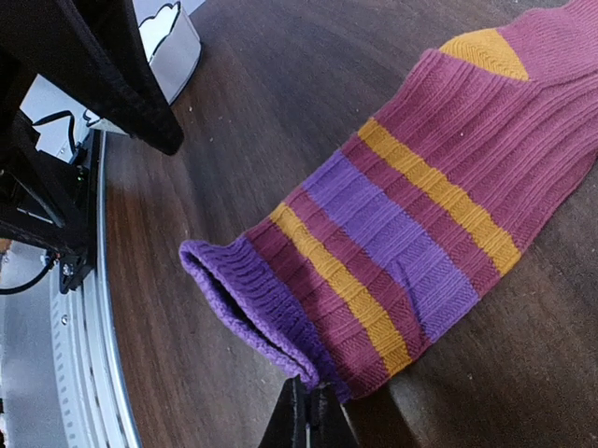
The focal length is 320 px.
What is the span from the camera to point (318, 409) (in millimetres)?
73

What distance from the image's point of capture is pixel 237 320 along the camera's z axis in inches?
4.20

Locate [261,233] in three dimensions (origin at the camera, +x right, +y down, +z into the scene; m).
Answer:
(-0.019, 0.005, 0.138)

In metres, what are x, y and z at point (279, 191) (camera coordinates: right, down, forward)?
(-0.011, -0.014, 0.150)

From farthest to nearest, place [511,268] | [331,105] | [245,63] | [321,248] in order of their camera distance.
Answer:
[245,63] → [331,105] → [321,248] → [511,268]

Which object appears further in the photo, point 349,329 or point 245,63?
point 245,63

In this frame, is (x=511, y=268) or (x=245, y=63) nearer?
(x=511, y=268)

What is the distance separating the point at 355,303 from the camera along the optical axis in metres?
0.109

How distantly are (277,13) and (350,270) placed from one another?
0.208 meters

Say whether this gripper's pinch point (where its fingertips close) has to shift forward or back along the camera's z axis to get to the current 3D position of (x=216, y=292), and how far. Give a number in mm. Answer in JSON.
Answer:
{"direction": "forward", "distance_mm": 18}

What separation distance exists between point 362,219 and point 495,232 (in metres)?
0.050

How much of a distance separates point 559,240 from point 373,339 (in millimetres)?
75

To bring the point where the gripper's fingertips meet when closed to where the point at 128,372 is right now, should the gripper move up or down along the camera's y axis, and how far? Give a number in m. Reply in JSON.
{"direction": "down", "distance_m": 0.043}

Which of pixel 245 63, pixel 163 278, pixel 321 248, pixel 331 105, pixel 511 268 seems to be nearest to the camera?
pixel 511 268

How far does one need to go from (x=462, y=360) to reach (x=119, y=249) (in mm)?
229

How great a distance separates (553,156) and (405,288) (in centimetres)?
7.5

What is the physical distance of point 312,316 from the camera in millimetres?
114

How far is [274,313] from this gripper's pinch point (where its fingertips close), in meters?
0.030

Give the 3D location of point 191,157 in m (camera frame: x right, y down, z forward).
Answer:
(-0.074, -0.043, 0.197)

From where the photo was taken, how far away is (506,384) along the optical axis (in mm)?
79

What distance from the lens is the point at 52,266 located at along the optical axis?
0.254 m

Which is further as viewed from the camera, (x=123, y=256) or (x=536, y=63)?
(x=123, y=256)

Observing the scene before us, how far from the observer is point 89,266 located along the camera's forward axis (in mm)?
223

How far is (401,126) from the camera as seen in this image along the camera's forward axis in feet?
0.396

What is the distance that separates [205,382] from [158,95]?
12.9cm

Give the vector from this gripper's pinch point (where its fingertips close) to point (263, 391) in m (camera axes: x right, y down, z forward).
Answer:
(-0.019, 0.018, 0.029)

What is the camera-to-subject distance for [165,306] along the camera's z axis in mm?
166
